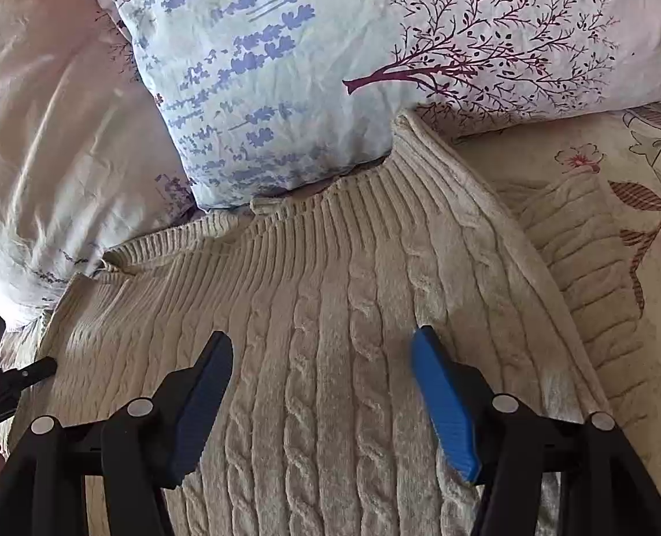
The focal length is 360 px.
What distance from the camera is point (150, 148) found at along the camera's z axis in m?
0.248

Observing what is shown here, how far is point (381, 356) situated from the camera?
12.8cm

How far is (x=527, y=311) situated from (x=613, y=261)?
4.4cm

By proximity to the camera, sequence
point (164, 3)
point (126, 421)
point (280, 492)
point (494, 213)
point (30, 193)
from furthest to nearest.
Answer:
point (30, 193)
point (164, 3)
point (494, 213)
point (280, 492)
point (126, 421)

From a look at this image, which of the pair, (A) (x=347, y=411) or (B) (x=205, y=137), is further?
(B) (x=205, y=137)

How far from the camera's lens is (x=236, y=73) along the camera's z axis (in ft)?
0.565

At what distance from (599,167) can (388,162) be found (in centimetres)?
12.1

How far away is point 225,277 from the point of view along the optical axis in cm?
21.6

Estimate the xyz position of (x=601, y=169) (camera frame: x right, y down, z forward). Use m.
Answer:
(0.142, -0.049, 0.142)

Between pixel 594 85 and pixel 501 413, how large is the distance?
166 mm

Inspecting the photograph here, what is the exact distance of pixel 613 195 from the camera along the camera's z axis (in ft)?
0.438

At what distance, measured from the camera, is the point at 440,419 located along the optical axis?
88mm

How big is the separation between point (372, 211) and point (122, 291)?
0.233 meters

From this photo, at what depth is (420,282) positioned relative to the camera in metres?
0.138

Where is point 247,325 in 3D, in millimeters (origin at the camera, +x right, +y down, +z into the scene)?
(-41, 29, 174)

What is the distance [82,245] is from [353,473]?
12.84 inches

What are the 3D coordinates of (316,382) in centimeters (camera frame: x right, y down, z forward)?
(-0.5, 4.4, 13.3)

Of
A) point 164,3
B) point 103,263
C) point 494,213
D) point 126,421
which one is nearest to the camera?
point 126,421

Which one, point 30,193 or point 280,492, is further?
point 30,193

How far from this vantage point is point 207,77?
179mm

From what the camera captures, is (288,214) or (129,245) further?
(129,245)

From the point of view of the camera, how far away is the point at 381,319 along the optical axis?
13.8 centimetres

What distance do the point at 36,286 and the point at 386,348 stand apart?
419mm
